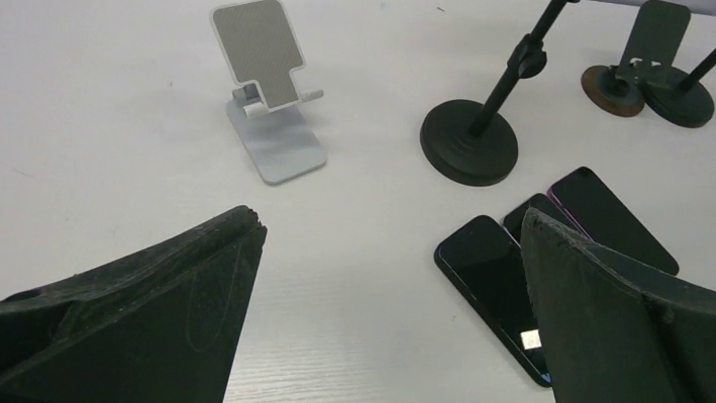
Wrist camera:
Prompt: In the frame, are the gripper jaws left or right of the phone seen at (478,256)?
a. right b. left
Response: b.

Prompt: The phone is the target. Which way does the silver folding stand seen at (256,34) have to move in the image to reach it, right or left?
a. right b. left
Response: a.

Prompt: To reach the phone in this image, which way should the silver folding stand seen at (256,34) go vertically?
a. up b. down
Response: b.

